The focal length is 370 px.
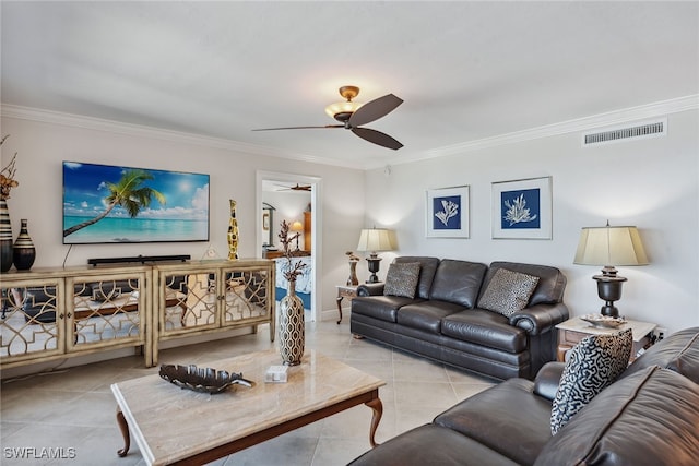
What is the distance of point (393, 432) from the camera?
2350 mm

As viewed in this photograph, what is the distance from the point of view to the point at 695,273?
9.76 feet

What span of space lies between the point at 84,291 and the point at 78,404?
0.88 metres

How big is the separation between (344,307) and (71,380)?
3.33m

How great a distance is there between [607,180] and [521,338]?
1.71 meters

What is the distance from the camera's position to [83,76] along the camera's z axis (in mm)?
2551

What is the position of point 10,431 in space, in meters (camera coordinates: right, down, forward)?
(-2.13, 1.25, 2.33)

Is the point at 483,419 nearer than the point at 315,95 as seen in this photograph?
Yes

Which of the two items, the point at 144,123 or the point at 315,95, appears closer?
the point at 315,95

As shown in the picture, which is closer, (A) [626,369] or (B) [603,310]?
(A) [626,369]

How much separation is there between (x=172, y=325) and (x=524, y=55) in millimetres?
3638

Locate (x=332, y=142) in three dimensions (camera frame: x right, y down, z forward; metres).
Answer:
(-0.20, -1.06, 4.35)

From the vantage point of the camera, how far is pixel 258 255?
4.56 m

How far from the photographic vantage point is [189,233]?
4.04 m

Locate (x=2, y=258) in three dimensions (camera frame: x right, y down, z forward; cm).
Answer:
(-263, 19, 281)

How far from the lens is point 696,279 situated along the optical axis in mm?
2973

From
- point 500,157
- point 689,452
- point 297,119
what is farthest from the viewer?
point 500,157

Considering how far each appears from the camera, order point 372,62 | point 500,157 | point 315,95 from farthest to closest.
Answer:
point 500,157 → point 315,95 → point 372,62

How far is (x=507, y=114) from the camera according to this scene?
335cm

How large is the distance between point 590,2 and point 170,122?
3.42 m

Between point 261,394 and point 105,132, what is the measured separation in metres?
3.10

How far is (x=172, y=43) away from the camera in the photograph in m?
2.09

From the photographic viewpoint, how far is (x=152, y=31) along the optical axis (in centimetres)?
197
